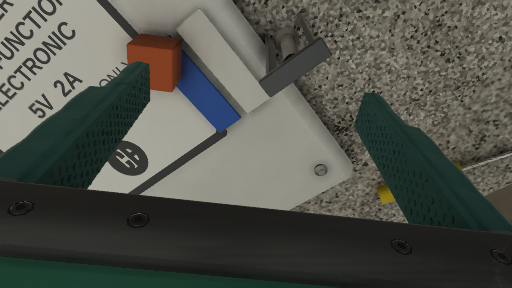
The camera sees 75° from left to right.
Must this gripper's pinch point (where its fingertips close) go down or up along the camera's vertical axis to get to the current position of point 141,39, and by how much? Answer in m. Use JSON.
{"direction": "up", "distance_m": 0.089}

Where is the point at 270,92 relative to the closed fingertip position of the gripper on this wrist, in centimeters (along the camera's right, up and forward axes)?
(1.3, 2.0, 11.3)

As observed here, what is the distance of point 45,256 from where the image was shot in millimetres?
62

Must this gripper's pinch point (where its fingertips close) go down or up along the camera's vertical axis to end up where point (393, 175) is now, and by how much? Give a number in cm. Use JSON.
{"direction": "down", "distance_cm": 4.4}

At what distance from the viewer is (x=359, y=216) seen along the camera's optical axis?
0.613m

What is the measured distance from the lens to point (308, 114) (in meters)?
0.465

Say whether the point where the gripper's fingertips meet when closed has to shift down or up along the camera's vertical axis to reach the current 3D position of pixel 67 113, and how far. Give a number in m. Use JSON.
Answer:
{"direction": "down", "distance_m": 0.018}

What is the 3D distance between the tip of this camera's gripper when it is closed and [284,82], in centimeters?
11.5

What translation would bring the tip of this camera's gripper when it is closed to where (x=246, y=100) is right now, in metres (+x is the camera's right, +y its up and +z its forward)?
(-0.013, 0.028, 0.238)

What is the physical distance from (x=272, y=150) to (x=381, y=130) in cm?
31.8

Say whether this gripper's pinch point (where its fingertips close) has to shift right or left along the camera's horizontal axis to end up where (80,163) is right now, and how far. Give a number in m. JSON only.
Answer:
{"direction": "left", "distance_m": 0.063}

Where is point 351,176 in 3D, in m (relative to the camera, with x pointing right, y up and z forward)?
(0.161, -0.055, 0.566)

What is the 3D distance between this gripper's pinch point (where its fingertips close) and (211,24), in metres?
0.225

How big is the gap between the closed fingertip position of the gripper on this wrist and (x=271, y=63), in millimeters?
159

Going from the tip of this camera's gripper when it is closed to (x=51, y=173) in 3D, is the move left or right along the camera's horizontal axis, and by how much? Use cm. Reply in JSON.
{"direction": "left", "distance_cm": 6.2}

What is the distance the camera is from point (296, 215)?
0.080 metres

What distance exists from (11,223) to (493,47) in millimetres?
552

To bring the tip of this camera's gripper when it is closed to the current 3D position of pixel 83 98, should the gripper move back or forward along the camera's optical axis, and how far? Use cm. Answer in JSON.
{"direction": "back", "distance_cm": 6.4}

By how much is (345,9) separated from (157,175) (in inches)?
14.02

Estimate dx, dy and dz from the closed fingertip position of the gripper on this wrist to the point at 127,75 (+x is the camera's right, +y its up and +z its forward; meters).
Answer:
(-0.067, 0.006, -0.033)
